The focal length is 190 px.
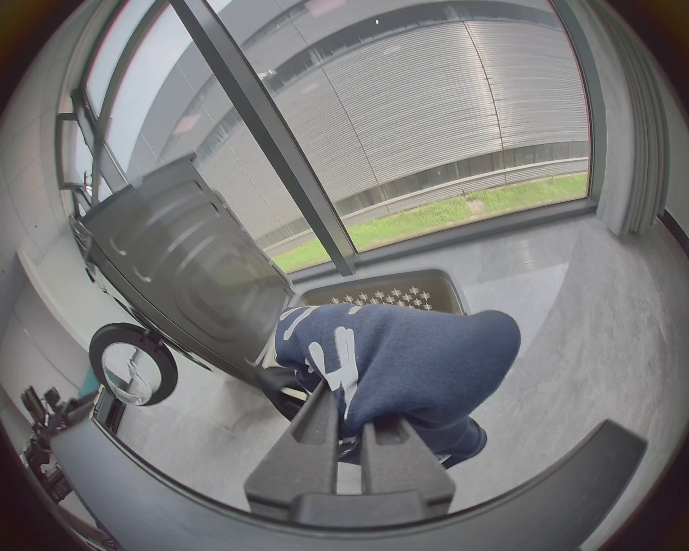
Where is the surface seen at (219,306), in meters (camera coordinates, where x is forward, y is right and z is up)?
(0.445, -0.343, -0.085)

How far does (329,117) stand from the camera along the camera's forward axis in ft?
1.974

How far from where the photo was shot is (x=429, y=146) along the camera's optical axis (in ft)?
2.033

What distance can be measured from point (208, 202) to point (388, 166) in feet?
2.256

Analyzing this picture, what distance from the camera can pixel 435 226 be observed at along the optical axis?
34.12 inches

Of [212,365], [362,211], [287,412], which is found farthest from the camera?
[362,211]

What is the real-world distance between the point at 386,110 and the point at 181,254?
0.824 meters

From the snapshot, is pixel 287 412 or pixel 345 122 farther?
pixel 345 122

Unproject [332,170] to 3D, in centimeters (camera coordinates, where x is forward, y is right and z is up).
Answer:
(76.4, -5.9, 46.9)

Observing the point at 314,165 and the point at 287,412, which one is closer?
the point at 287,412

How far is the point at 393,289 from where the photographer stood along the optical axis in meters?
0.396

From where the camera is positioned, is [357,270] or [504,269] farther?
[357,270]

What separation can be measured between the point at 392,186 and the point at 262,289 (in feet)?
2.260

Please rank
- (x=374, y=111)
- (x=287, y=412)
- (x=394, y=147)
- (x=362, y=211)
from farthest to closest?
(x=362, y=211) > (x=394, y=147) > (x=374, y=111) > (x=287, y=412)

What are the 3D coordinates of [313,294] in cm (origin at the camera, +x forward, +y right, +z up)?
(46.4, -8.0, -4.9)

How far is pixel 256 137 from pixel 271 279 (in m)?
0.545

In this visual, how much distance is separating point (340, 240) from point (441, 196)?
52.4cm

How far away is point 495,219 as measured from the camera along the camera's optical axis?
0.743 meters

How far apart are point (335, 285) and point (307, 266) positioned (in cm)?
81.0

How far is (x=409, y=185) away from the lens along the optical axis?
2.488 ft

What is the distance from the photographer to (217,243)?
469 mm

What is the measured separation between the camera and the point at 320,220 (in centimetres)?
78.3

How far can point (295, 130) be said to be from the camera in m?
0.652
